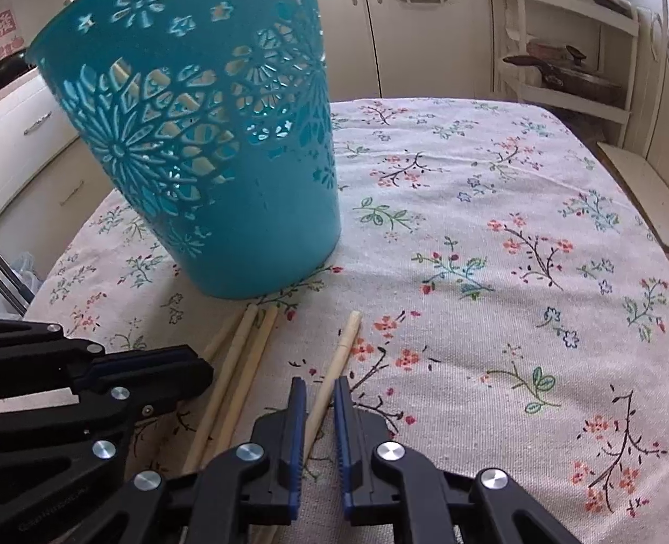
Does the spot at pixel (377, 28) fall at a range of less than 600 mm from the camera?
No
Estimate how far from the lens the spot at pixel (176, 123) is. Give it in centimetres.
The spot at pixel (176, 123) sits about 9.2 cm away.
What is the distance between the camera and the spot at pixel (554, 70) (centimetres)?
56.5 cm, roughly.
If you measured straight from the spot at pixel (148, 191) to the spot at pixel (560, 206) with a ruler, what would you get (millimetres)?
approx 232 mm
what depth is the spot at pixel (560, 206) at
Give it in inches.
Approximately 7.1 in.
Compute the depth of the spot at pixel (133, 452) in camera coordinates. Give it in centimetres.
I'd estimate 11.3 cm.
